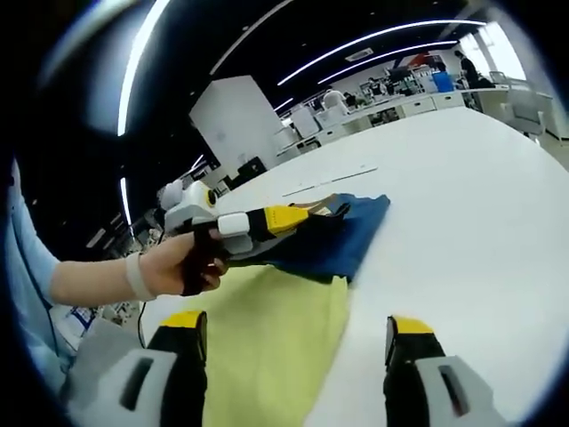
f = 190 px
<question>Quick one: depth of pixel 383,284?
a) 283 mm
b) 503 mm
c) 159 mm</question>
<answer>c) 159 mm</answer>
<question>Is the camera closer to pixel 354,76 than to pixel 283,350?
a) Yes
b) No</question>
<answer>b) No</answer>
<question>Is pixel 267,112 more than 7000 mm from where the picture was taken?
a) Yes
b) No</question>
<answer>b) No</answer>
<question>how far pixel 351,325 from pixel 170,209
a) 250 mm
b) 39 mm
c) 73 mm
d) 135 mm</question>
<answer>a) 250 mm</answer>
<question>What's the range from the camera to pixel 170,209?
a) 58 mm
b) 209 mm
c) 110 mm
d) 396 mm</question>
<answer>b) 209 mm</answer>
